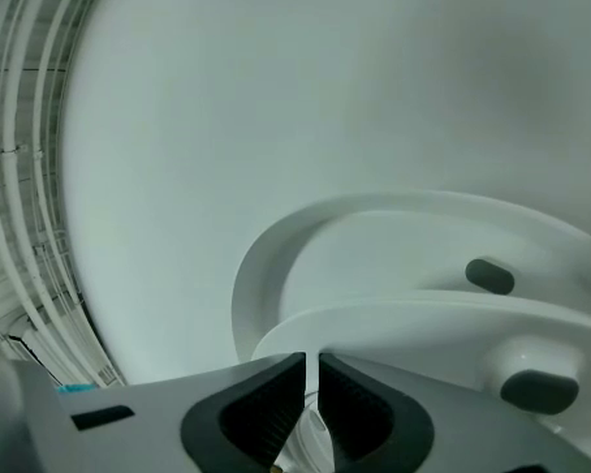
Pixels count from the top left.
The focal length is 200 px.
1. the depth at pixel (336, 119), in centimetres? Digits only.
13.7
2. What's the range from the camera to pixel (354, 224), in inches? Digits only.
5.6
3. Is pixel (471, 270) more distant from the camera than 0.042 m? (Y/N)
Y
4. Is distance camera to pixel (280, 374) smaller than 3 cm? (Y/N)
N
